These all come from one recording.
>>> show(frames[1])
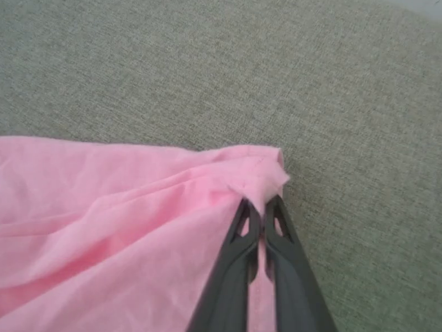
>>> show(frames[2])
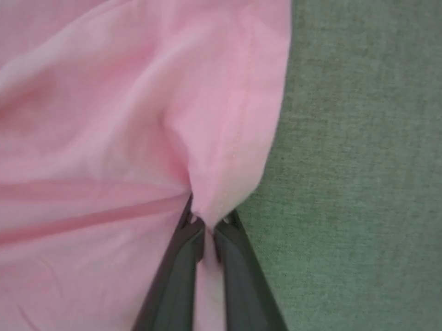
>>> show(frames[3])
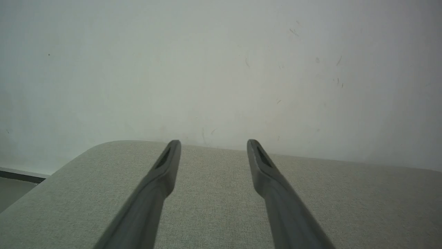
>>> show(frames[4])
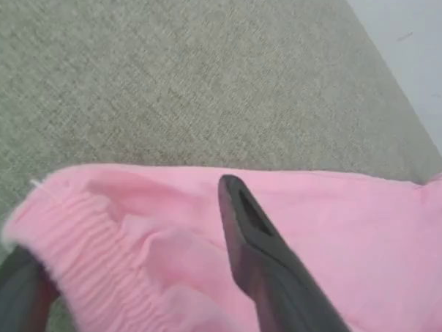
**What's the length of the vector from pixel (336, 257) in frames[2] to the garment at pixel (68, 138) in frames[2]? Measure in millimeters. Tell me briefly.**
Straight line: 128 millimetres.

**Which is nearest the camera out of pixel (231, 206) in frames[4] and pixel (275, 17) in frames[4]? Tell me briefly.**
That's pixel (231, 206) in frames[4].

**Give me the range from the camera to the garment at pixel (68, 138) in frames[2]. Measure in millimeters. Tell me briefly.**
Roughly 86 millimetres.

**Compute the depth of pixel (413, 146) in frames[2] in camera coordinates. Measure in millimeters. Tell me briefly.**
104 millimetres.

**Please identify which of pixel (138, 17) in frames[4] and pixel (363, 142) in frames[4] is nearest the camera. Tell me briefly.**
Pixel (138, 17) in frames[4], it seems.

